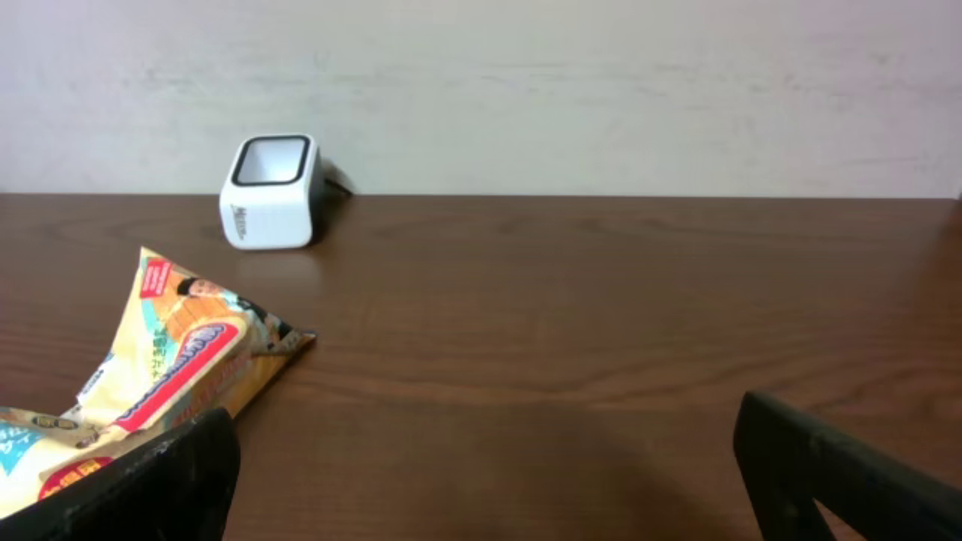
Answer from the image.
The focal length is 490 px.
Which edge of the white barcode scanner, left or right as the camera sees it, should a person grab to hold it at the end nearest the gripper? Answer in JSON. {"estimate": "right"}
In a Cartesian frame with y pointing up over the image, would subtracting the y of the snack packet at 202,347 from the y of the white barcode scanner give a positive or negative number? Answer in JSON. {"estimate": "positive"}
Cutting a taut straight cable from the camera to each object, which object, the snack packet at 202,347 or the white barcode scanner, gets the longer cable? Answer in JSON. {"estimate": "the white barcode scanner"}
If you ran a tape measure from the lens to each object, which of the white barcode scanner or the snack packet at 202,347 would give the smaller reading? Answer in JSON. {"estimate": "the snack packet"}
